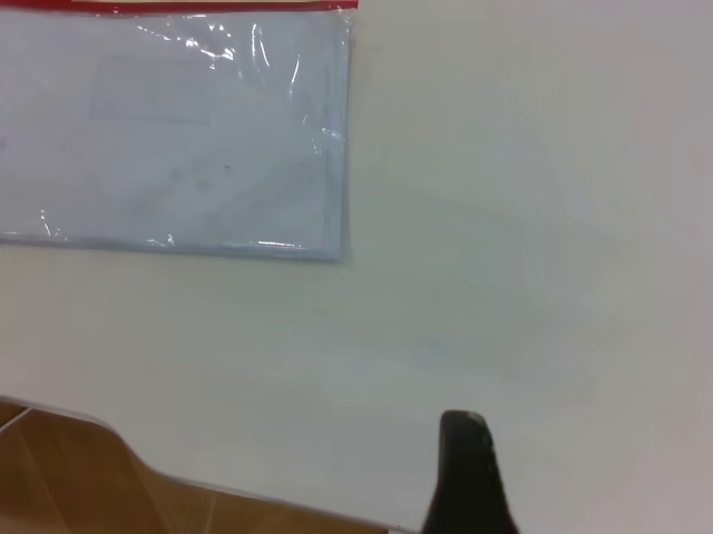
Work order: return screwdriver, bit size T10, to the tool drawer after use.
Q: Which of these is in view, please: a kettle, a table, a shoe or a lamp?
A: Table
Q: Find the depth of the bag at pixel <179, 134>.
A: Around 21.1 in.
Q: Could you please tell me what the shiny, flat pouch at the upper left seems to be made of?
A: It seems to be made of clear plastic.
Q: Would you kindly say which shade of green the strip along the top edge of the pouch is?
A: Red
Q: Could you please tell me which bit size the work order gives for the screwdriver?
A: Bit size T10
